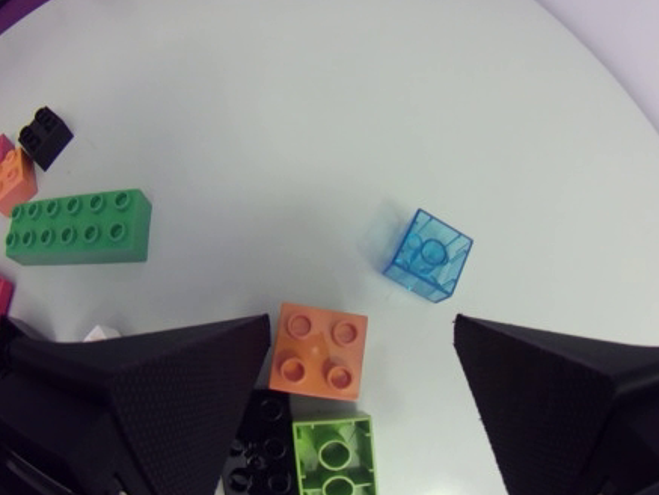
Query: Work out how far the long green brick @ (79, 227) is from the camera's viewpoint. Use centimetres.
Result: ~12.4 cm
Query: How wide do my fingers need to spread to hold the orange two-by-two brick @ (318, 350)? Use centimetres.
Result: ~3.1 cm
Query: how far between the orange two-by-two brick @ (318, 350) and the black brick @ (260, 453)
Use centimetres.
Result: ~5.2 cm
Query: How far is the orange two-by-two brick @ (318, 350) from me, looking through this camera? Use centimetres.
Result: ~11.2 cm
